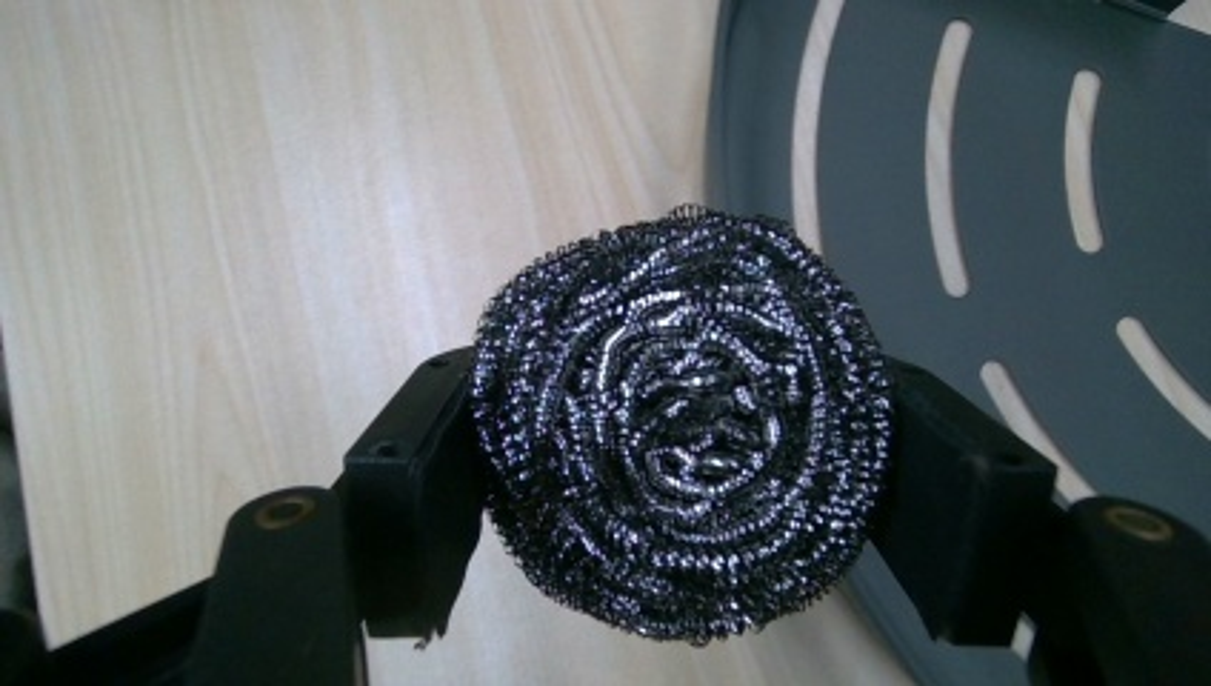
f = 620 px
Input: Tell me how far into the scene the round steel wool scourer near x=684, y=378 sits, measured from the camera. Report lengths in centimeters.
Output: Around 6 centimeters.
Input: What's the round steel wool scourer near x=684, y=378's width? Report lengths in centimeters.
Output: Around 5 centimeters.
